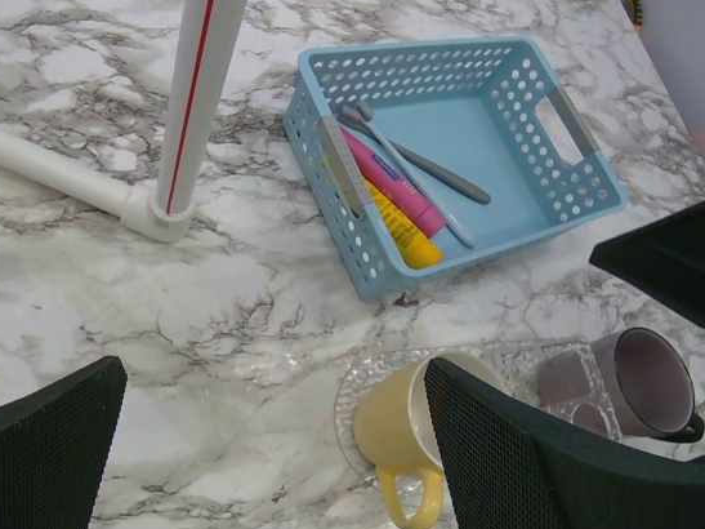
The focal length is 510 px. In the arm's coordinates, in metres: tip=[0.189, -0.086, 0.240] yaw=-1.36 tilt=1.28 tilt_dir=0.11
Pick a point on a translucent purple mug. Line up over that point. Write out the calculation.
Translucent purple mug: pixel (646, 377)
Where the gripper would land: (177, 452)
Error right in the image ≈ 0.402 m
Error up in the image ≈ 0.073 m
Image right, in the arm's axes = (cos(yaw), sin(yaw)) = (cos(-1.36), sin(-1.36)) = (0.209, -0.978)
Image up, in the arm's axes = (-sin(yaw), cos(yaw)) = (0.978, 0.209)
Move = error right × image right + error up × image up = 0.402 × (0.209, -0.978) + 0.073 × (0.978, 0.209) = (0.155, -0.378) m
Goal = tip + move = (0.189, -0.086) + (0.155, -0.378) = (0.344, -0.464) m
Length of the move = √(0.155² + (-0.378)²) = 0.409 m
Lined up before the move (within 0.02 m)? 0.409 ≥ 0.02, so no
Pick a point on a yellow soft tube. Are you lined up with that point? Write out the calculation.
Yellow soft tube: pixel (419, 253)
Where the gripper would land: (177, 452)
Error right in the image ≈ 0.193 m
Error up in the image ≈ 0.175 m
Image right, in the arm's axes = (cos(yaw), sin(yaw)) = (cos(-1.36), sin(-1.36)) = (0.209, -0.978)
Image up, in the arm's axes = (-sin(yaw), cos(yaw)) = (0.978, 0.209)
Move = error right × image right + error up × image up = 0.193 × (0.209, -0.978) + 0.175 × (0.978, 0.209) = (0.211, -0.152) m
Goal = tip + move = (0.189, -0.086) + (0.211, -0.152) = (0.400, -0.238) m
Length of the move = √(0.211² + (-0.152)²) = 0.260 m
Lined up (within 0.02 m)? 0.260 ≥ 0.02, so no
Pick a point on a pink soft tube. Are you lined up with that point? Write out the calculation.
Pink soft tube: pixel (376, 170)
Where the gripper would land: (177, 452)
Error right in the image ≈ 0.154 m
Error up in the image ≈ 0.251 m
Image right, in the arm's axes = (cos(yaw), sin(yaw)) = (cos(-1.36), sin(-1.36)) = (0.209, -0.978)
Image up, in the arm's axes = (-sin(yaw), cos(yaw)) = (0.978, 0.209)
Move = error right × image right + error up × image up = 0.154 × (0.209, -0.978) + 0.251 × (0.978, 0.209) = (0.278, -0.098) m
Goal = tip + move = (0.189, -0.086) + (0.278, -0.098) = (0.467, -0.184) m
Length of the move = √(0.278² + (-0.098)²) = 0.295 m
Lined up (within 0.02 m)? 0.295 ≥ 0.02, so no
